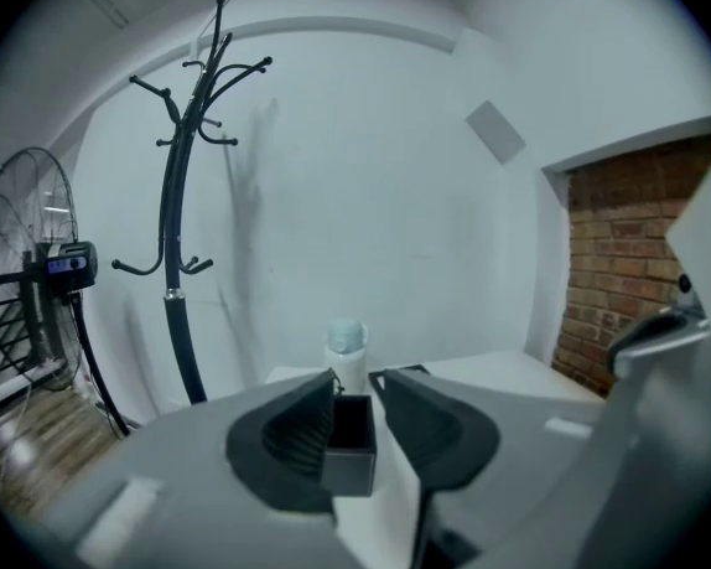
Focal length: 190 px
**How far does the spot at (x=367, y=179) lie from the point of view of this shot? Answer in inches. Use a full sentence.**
The estimated depth of the spot at (x=367, y=179) from the camera is 21.1 in.

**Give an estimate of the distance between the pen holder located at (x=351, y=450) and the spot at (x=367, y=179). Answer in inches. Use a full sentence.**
Measured point to point, the pen holder located at (x=351, y=450) and the spot at (x=367, y=179) are 24.8 in apart.

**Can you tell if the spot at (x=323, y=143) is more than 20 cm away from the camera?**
yes

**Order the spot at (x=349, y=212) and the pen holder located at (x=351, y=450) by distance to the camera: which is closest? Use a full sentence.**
In the depth comparison of the spot at (x=349, y=212) and the pen holder located at (x=351, y=450), the closer one is the pen holder located at (x=351, y=450).

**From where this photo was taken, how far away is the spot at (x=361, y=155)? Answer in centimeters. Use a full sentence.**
The spot at (x=361, y=155) has a depth from the camera of 52.3 cm.

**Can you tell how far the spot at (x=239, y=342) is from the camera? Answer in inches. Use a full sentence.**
The z-distance from the camera to the spot at (x=239, y=342) is 21.8 in.

